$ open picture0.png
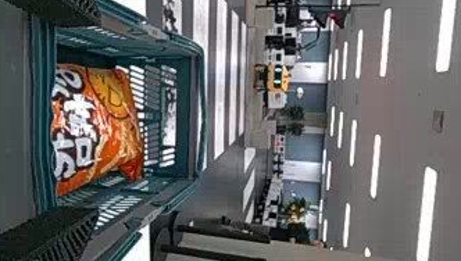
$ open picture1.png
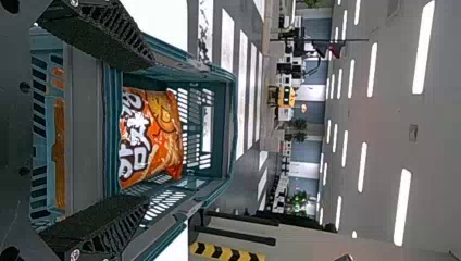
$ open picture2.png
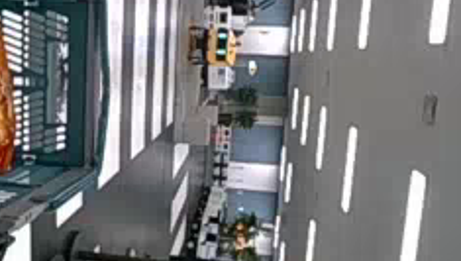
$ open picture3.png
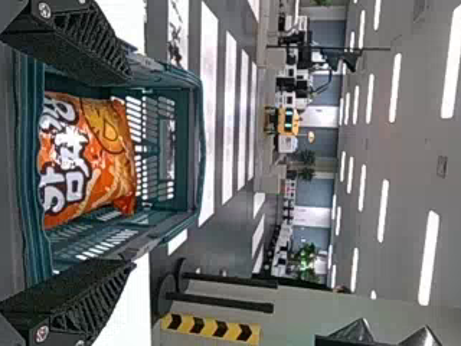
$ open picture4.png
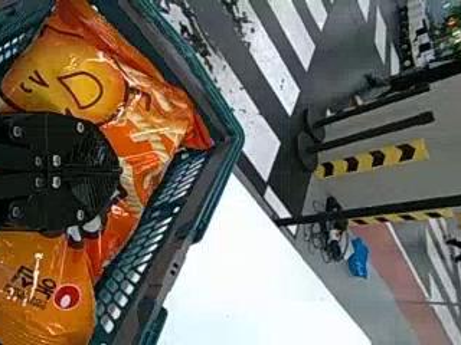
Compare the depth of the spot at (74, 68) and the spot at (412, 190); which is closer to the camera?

spot at (74, 68)

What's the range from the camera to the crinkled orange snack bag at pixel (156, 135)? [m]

0.30

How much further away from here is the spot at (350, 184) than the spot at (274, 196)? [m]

0.49

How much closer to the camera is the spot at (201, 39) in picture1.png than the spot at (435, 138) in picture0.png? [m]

1.36

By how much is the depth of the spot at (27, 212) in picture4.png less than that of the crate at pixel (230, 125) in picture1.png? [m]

0.31

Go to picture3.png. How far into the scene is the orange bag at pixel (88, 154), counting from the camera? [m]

0.35

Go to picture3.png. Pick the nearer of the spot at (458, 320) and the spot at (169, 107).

spot at (169, 107)

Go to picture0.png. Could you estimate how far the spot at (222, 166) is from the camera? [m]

4.80

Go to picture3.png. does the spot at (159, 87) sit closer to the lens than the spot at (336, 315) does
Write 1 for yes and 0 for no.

1

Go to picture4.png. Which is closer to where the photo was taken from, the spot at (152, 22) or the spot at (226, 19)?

spot at (152, 22)

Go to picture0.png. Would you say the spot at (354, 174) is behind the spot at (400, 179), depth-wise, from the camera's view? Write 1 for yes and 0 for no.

1

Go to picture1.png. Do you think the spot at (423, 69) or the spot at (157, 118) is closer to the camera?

spot at (157, 118)

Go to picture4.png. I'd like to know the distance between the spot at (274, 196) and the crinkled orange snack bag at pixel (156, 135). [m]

1.84

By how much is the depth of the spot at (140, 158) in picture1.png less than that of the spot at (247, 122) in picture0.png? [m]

6.44

